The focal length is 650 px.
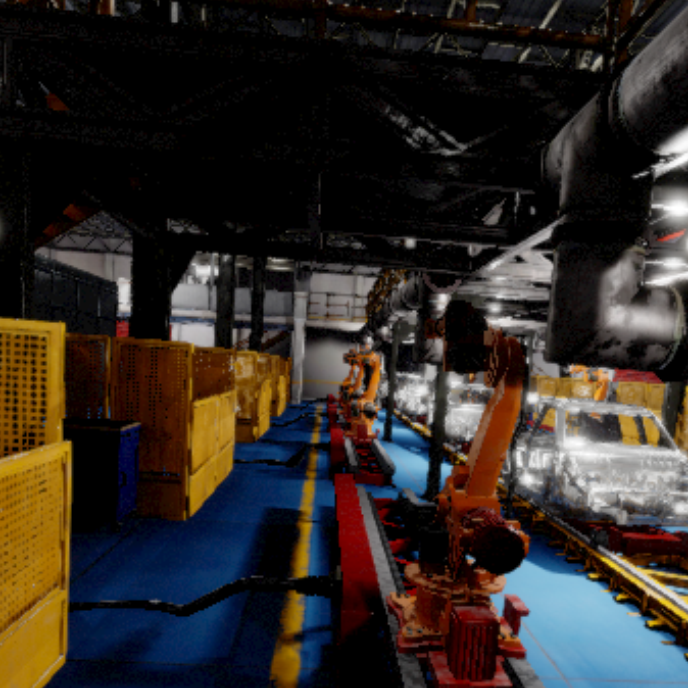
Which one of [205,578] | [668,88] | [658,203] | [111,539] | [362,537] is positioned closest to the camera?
[668,88]

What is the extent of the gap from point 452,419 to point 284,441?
177 inches

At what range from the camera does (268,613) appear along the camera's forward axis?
5.26 m

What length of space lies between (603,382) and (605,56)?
12.7 m

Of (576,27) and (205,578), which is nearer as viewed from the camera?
(205,578)

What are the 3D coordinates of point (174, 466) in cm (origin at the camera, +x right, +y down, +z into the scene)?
(-213, 161, 823)

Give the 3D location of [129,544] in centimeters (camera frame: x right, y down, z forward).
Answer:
(-234, 223, 702)

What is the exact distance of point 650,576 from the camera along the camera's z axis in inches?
245

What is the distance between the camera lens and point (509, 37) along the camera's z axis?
4.76 metres

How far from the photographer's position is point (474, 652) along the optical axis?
3.44 metres

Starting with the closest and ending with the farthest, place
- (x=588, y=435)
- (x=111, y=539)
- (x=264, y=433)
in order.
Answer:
(x=111, y=539), (x=588, y=435), (x=264, y=433)

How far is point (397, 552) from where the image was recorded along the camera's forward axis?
278 inches

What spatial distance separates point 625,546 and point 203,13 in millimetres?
12254

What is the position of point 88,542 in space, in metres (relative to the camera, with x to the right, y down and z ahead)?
(-2.77, 2.20, 7.00)

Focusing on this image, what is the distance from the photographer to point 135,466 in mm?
8070

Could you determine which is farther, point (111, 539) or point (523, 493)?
point (523, 493)

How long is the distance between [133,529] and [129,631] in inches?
117

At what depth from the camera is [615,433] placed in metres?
10.2

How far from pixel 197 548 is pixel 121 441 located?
1.50 meters

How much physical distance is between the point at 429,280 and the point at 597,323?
18.6 ft

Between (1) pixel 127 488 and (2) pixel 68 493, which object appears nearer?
(2) pixel 68 493

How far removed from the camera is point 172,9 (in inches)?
412

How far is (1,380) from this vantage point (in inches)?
166
